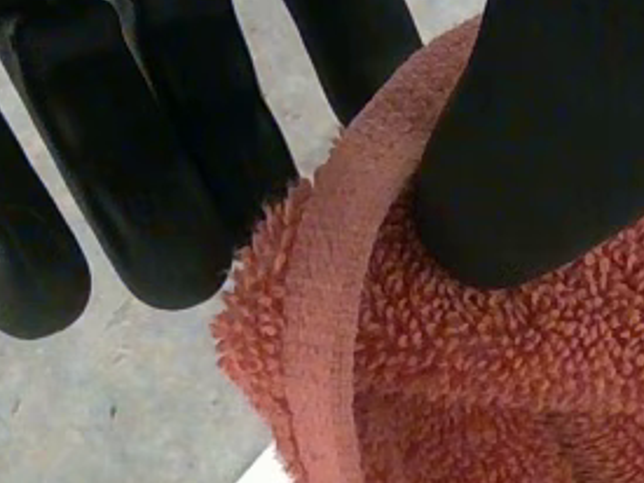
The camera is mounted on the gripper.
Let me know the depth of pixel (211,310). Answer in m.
0.646 m
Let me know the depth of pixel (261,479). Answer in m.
0.600 m
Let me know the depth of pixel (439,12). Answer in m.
0.706 m
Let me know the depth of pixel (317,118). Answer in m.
0.678 m
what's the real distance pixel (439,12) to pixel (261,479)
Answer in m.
0.367 m
